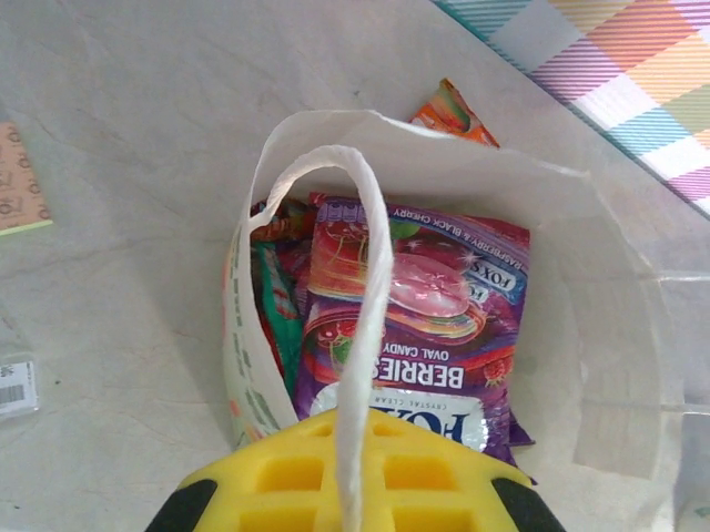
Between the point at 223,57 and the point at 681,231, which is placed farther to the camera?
the point at 681,231

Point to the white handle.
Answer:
[372, 255]

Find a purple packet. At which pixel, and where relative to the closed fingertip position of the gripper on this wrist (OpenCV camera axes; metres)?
[411, 333], offset (0.031, -0.002, 0.130)

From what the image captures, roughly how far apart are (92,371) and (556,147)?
0.637 metres

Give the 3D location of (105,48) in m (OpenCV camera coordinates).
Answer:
(-0.204, -0.184, 0.362)

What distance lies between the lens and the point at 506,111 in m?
0.593

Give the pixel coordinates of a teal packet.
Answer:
(272, 305)

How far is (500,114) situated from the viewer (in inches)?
23.09

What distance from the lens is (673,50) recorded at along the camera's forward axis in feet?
1.832

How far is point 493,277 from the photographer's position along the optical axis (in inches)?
9.38

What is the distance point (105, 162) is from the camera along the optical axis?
13.71 inches

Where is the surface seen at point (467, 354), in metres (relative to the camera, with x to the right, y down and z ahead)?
(0.061, 0.045, 0.225)

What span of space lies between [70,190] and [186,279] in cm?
11.0

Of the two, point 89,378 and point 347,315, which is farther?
point 89,378

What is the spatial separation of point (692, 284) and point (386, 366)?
0.795 m

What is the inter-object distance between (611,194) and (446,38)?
0.362 m

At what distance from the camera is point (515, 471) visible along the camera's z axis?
66mm

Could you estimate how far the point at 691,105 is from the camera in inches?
24.59

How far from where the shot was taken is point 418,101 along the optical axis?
0.519 metres
